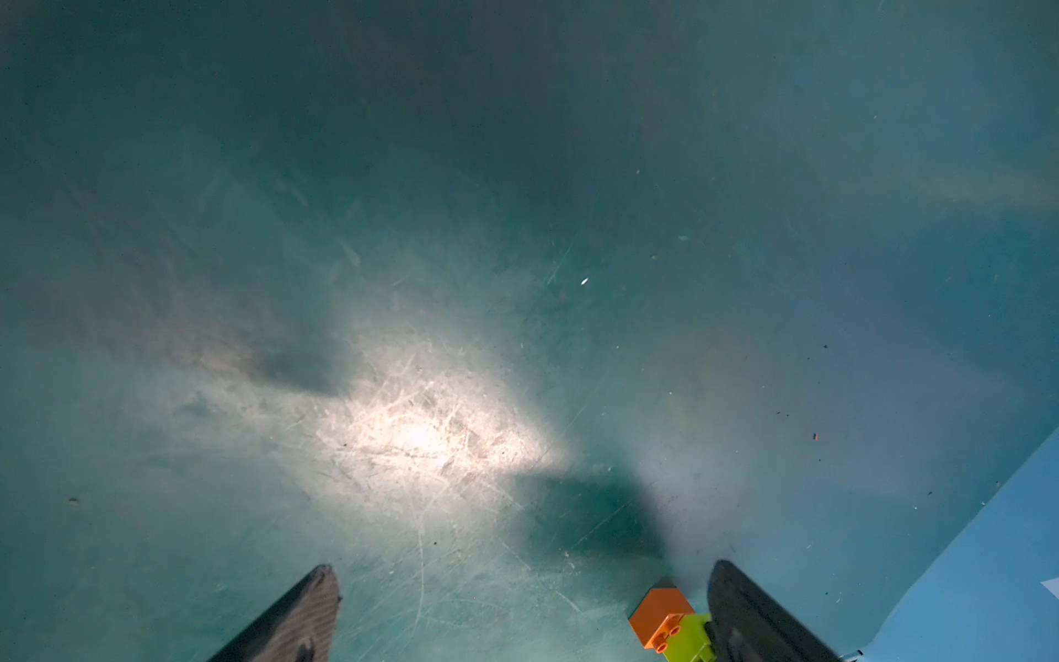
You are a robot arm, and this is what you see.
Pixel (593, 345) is 0.0 inches above the work surface.
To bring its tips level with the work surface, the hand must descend 2.4 inches.
